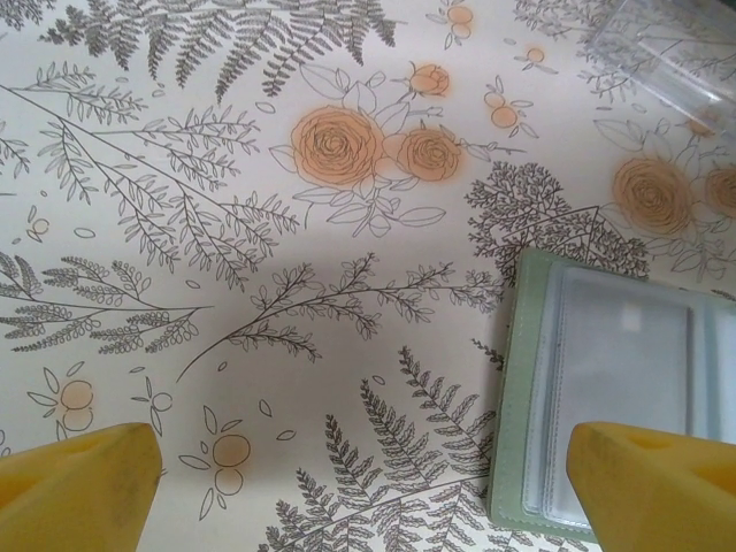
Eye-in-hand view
1. Estimate the distance between the camera and the spot at pixel x=406, y=498.
1) 3.5 inches
2) 6.3 inches
2
2. What distance separates the spot at pixel x=676, y=404 from the camera?
1) 1.6 inches
2) 0.8 inches
3) 3.3 inches
4) 6.7 inches
4
3. Work out how far the spot at pixel x=343, y=507 is from the camera's viewpoint.
1) 10.9 inches
2) 6.2 inches
2
4. When you look at this photo, can you tell me which of the two, the spot at pixel x=248, y=32 or the spot at pixel x=69, y=167, is positioned farther away from the camera that took it?
1) the spot at pixel x=248, y=32
2) the spot at pixel x=69, y=167
1
5. is the camera less than 10 inches away from the spot at pixel x=161, y=217
1) No
2) Yes
2
6. Between the spot at pixel x=161, y=217 and the spot at pixel x=406, y=498, what's the distance?
1) 15.3 inches
2) 25.2 inches
3) 9.3 inches
4) 5.6 inches
4
7. Straight-line distance, the spot at pixel x=69, y=167 to the spot at pixel x=343, y=507?
1) 4.5 inches
2) 6.7 inches
2
8. How far is the spot at pixel x=267, y=328 from where the picture was taken?
1) 29.9 inches
2) 14.2 inches
3) 63.0 inches
4) 6.7 inches
4
